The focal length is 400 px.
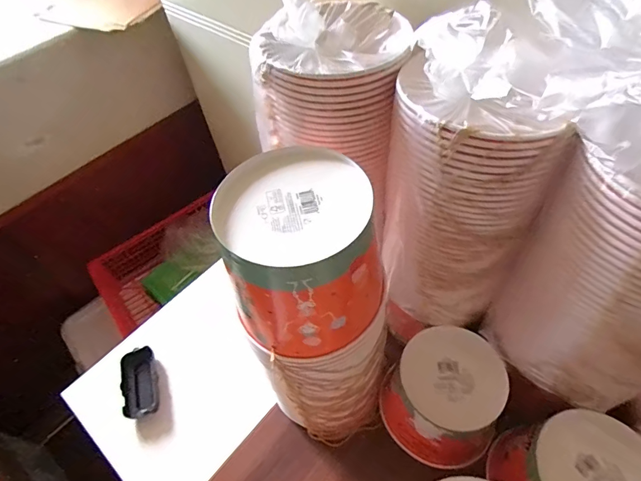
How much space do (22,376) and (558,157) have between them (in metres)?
1.46

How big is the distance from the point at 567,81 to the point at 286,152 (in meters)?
0.23

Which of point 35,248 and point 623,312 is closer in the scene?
point 623,312

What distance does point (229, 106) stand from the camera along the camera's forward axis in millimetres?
1270

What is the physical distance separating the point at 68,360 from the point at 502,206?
1366 millimetres

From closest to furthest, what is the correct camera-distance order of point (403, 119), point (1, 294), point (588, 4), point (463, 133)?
point (588, 4) < point (463, 133) < point (403, 119) < point (1, 294)

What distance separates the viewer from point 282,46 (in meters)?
0.43

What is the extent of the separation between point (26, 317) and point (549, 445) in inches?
49.72

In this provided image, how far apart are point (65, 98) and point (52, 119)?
0.06 metres

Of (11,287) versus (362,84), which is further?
(11,287)

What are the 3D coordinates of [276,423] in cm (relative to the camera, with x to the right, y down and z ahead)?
(-6.5, 27.5, 60.2)

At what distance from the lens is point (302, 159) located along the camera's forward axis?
36.6cm

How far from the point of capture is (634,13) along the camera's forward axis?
0.19m

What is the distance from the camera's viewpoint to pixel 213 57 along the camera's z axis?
1125 millimetres

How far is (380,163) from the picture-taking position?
0.47m

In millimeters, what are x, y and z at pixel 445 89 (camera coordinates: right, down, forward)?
(110, -133, 345)

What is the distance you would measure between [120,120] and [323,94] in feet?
3.00

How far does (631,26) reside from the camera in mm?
196

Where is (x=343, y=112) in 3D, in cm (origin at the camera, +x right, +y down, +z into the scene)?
(2.4, -13.3, 40.8)

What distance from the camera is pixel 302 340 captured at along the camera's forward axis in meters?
0.35

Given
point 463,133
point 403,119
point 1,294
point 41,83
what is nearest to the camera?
point 463,133

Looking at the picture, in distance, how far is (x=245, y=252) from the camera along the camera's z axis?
0.972 feet

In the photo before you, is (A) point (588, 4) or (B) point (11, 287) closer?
(A) point (588, 4)
